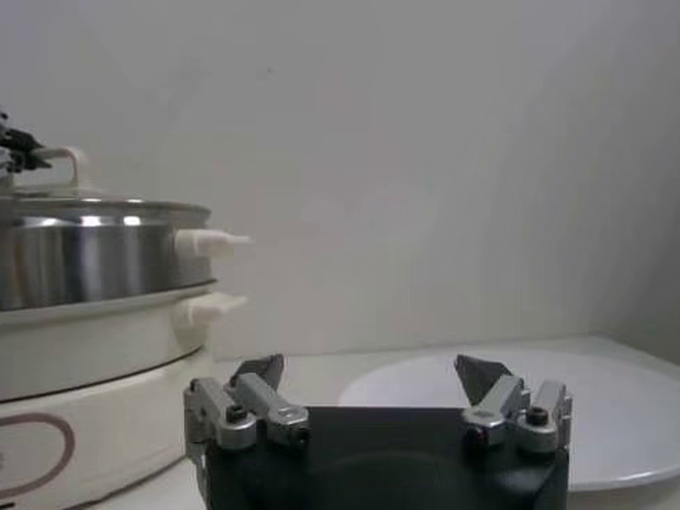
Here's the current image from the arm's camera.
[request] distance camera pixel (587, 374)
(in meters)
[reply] approximately 0.465 m
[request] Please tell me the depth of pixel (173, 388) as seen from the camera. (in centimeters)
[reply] approximately 36.4 cm
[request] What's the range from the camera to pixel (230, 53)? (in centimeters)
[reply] approximately 72.6 cm
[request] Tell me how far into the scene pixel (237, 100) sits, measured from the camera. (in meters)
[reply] approximately 0.728 m
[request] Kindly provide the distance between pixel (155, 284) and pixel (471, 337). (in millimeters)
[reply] approximately 538 mm
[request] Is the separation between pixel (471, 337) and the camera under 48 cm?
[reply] nope
